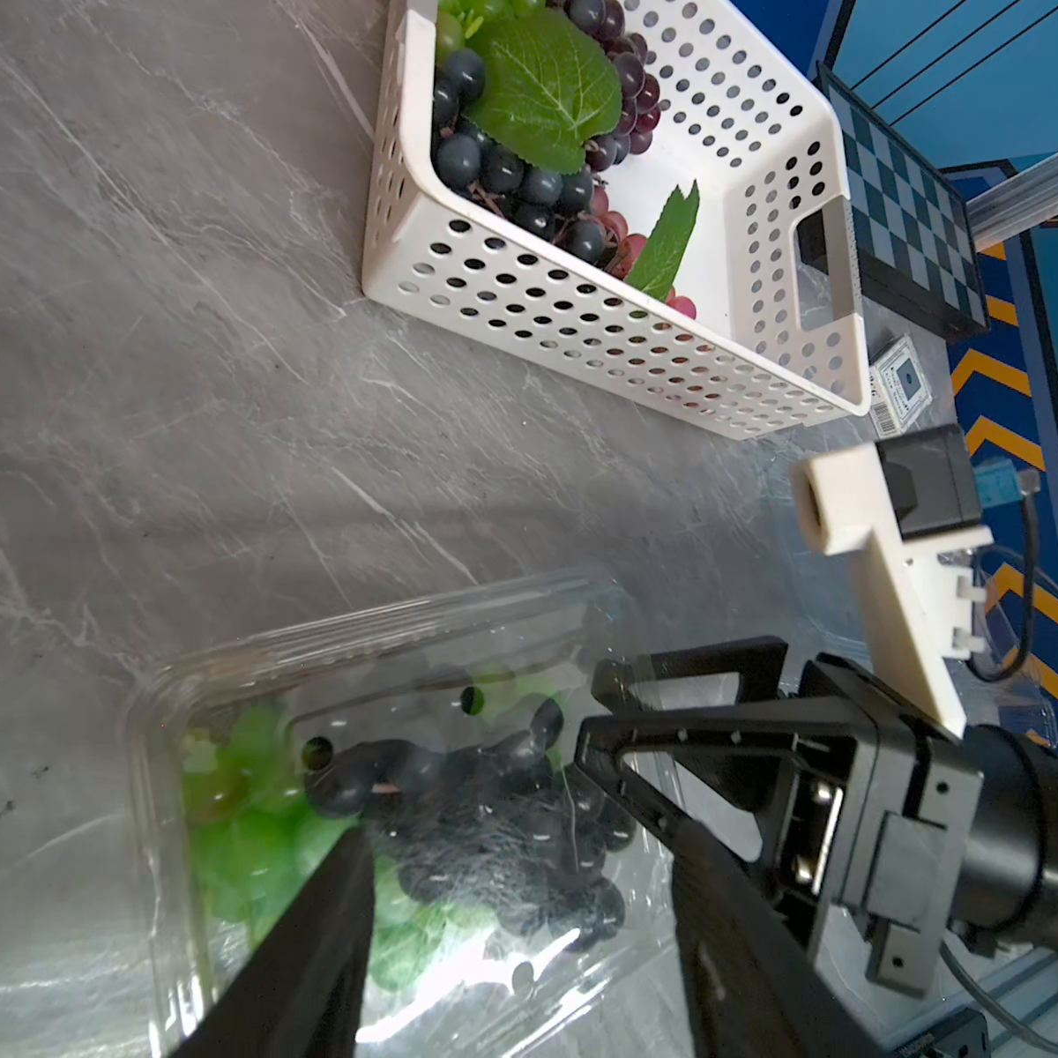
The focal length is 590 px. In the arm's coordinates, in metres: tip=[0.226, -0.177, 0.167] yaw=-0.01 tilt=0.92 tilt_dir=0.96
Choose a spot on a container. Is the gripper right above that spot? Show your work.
Container: at (521, 897)
Where the gripper would land: (281, 759)
Gap right in the image ~ 0.073 m
Gap up in the image ~ -0.044 m
Image right, in the arm's axes = (cos(yaw), sin(yaw)) = (cos(-0.01), sin(-0.01)) = (1.000, -0.010)
Image up, in the arm's axes = (-sin(yaw), cos(yaw)) = (0.010, 1.000)
Move = gap right * image right + gap up * image up = 0.073 * (1.000, -0.010) + (-0.044) * (0.010, 1.000) = (0.073, -0.045) m
New position = tip + move = (0.226, -0.177) + (0.073, -0.045) = (0.299, -0.222) m
Distance to move = sqrt(0.073**2 + (-0.045)**2) = 0.086 m
Lined up (within 0.02 m)? 0.086 >= 0.02, so no
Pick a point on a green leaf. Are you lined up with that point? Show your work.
Green leaf: at (550, 100)
Where the gripper would land: (281, 759)
Gap right in the image ~ 0.070 m
Gap up in the image ~ 0.256 m
Image right, in the arm's axes = (cos(yaw), sin(yaw)) = (cos(-0.01), sin(-0.01)) = (1.000, -0.010)
Image up, in the arm's axes = (-sin(yaw), cos(yaw)) = (0.010, 1.000)
Move = gap right * image right + gap up * image up = 0.070 * (1.000, -0.010) + 0.256 * (0.010, 1.000) = (0.073, 0.255) m
New position = tip + move = (0.226, -0.177) + (0.073, 0.255) = (0.299, 0.078) m
Distance to move = sqrt(0.073**2 + 0.255**2) = 0.265 m
Lined up (within 0.02 m)? 0.265 >= 0.02, so no
